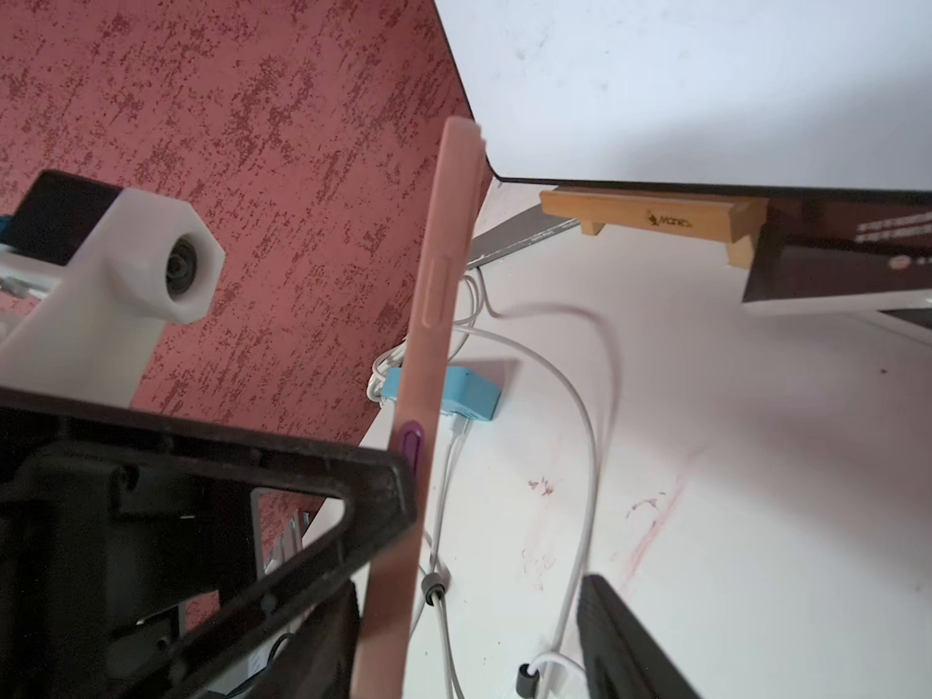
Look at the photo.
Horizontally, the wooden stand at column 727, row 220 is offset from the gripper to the right.
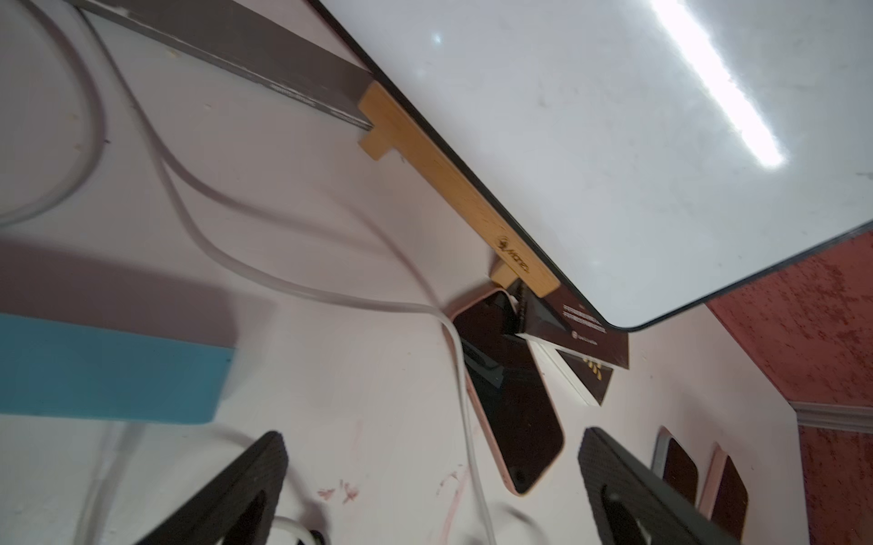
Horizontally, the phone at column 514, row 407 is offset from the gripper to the right.
